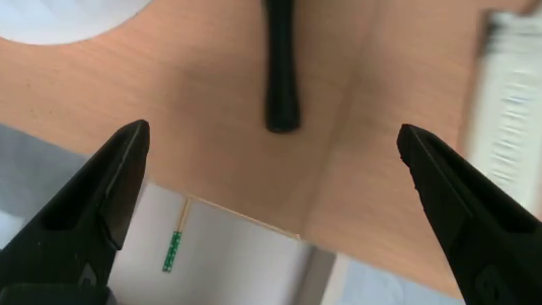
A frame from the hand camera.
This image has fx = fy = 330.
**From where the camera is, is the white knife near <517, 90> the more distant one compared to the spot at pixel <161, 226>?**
no

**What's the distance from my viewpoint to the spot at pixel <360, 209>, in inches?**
about 7.2 in

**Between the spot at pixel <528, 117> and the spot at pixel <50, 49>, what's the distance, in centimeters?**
about 27.2 cm

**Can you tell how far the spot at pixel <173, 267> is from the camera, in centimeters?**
about 57.9 cm

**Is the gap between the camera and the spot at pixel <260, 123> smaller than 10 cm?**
no

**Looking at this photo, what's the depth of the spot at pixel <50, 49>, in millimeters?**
about 177 mm

